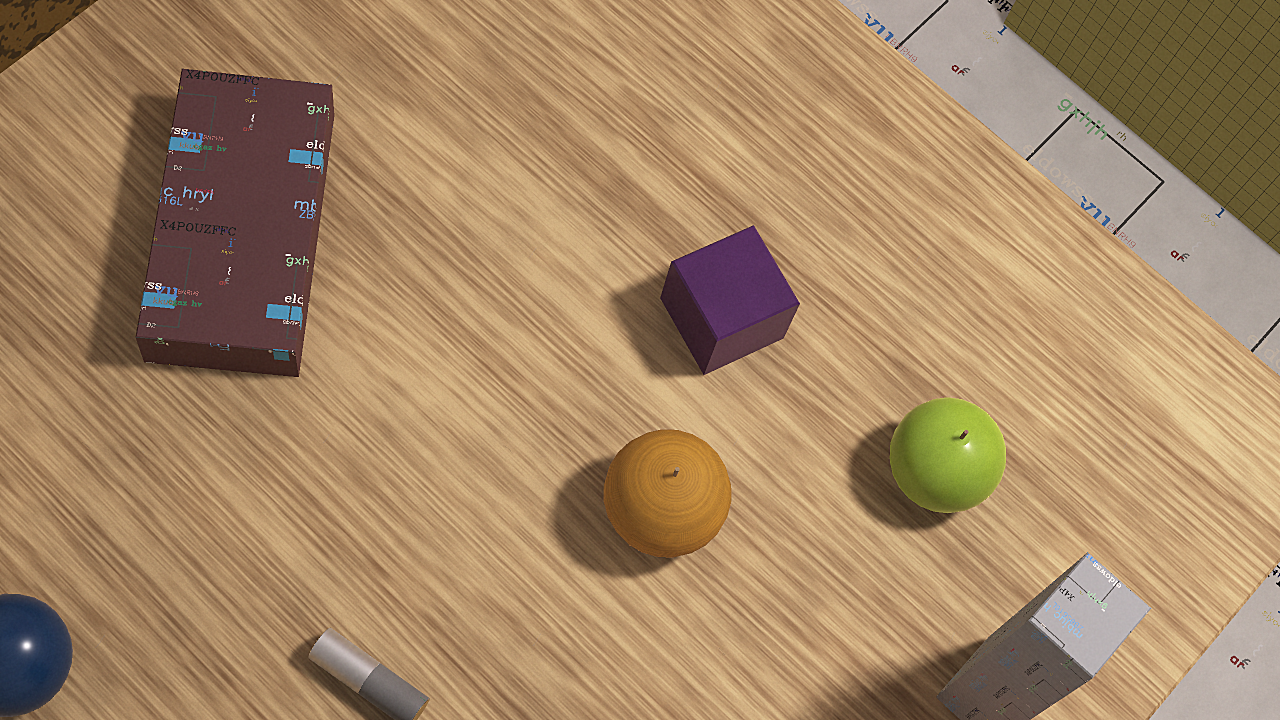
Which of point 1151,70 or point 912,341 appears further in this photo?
point 1151,70

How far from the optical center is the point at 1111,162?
91.49 inches

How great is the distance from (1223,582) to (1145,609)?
0.762 ft

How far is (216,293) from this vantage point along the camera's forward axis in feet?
3.707

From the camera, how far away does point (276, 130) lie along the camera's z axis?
117.4cm

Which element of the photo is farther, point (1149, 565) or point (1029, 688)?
point (1149, 565)

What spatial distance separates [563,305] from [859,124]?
0.239 m

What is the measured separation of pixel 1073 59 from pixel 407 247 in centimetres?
134.3

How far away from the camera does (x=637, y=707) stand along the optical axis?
1.108 m

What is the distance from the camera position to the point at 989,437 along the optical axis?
1.130 meters

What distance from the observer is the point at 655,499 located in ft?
3.567

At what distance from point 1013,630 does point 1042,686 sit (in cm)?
3.5

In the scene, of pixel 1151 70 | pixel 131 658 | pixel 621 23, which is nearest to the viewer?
pixel 131 658

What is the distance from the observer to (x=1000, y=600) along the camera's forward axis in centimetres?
115.7

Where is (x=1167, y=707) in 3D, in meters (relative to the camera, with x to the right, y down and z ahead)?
(0.570, 0.375, 2.077)

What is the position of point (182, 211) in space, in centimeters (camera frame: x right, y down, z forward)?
(-27.3, -8.9, 114.7)

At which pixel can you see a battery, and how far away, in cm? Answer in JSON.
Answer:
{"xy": [367, 677], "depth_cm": 107.7}

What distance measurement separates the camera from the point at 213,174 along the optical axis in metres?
1.158
